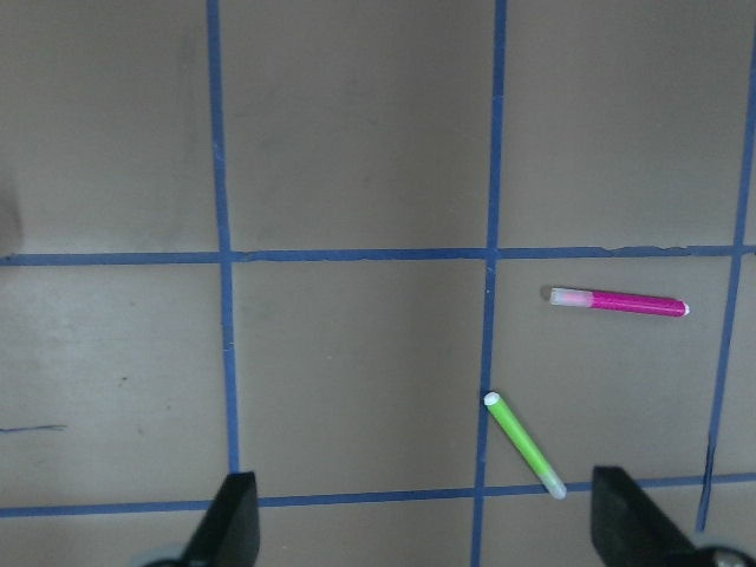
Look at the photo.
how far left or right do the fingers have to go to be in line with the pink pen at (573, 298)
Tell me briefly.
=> About 16.7 cm right, I think.
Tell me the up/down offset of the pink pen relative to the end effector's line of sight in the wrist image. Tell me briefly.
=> Move 1.2 cm up.
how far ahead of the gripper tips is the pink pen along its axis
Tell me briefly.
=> The pink pen: 35.1 cm.
